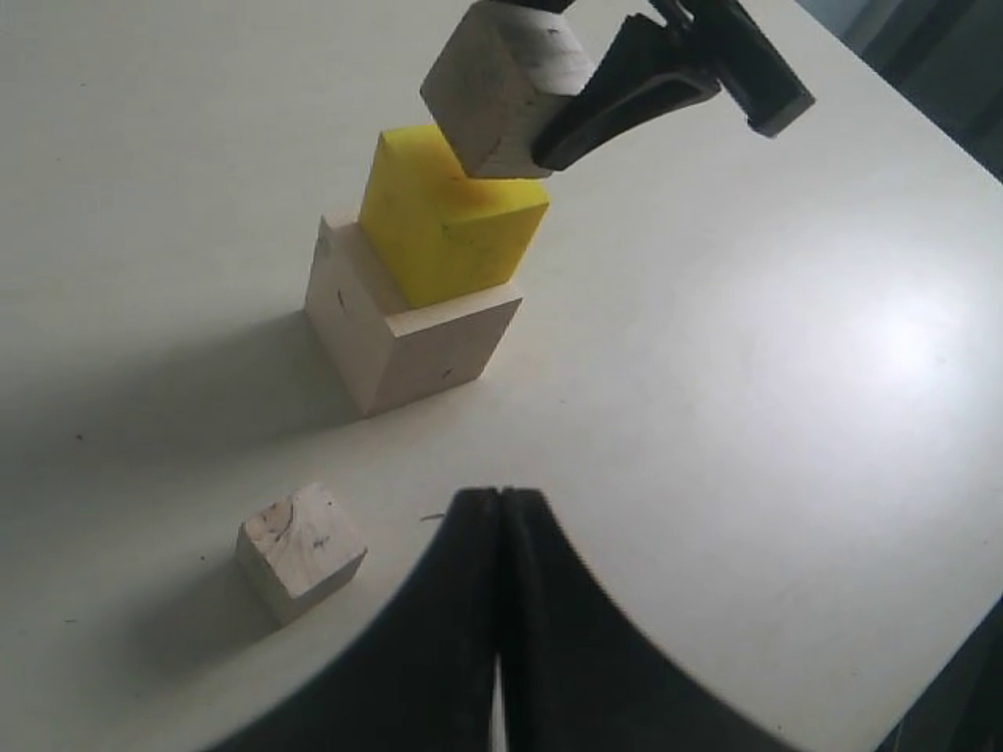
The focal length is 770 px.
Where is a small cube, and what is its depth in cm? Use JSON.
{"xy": [300, 549], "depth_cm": 32.8}
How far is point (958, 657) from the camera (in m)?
0.456
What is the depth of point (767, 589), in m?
0.437
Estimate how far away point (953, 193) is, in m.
0.782
